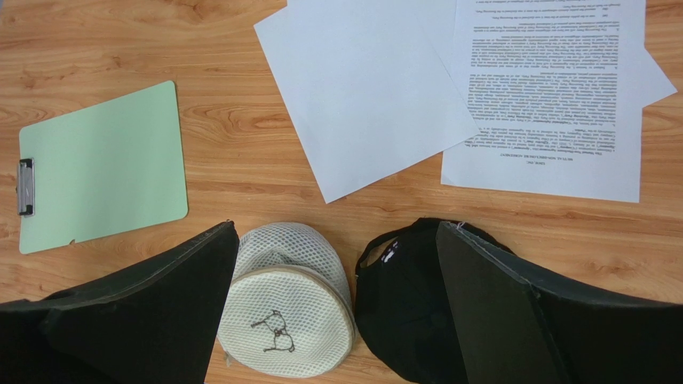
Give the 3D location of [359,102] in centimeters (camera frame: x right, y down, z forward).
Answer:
(3.1, -11.8, 46.1)

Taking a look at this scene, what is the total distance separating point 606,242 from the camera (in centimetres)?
37.5

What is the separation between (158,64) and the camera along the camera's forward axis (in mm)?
546

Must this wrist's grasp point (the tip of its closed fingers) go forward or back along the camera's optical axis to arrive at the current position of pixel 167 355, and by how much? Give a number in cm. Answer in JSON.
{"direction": "back", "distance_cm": 5.9}

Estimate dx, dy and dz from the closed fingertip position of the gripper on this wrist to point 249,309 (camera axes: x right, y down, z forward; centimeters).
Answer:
(-9.7, 11.5, 23.3)

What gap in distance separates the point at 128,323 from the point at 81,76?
67.5 centimetres

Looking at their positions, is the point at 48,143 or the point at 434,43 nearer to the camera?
the point at 434,43

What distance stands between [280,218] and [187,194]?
15.2 centimetres

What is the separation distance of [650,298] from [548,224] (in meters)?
0.12

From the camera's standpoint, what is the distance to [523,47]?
42.3 cm

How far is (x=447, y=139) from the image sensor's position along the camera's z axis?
42.9 cm

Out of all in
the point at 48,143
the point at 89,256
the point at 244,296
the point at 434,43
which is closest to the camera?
the point at 244,296

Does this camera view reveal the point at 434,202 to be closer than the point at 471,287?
No

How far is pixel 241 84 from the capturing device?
0.51 meters

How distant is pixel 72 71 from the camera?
585 mm

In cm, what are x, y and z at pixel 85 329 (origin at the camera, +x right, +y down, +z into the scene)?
(-4.5, 2.5, 6.1)

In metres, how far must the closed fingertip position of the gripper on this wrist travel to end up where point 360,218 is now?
0.29

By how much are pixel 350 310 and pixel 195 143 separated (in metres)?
0.33

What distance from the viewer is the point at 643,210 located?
0.37 meters

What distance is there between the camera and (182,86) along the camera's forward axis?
53.0 centimetres

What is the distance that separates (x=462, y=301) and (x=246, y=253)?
12.24 inches

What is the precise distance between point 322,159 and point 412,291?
0.20 metres

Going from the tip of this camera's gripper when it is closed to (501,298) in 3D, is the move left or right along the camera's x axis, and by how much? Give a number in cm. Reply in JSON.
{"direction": "right", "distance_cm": 4.4}

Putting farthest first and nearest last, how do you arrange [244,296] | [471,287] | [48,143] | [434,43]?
1. [48,143]
2. [434,43]
3. [244,296]
4. [471,287]

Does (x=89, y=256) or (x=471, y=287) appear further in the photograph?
(x=89, y=256)

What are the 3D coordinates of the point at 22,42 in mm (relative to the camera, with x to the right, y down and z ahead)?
(-573, -270, 621)

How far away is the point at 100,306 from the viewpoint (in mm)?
66
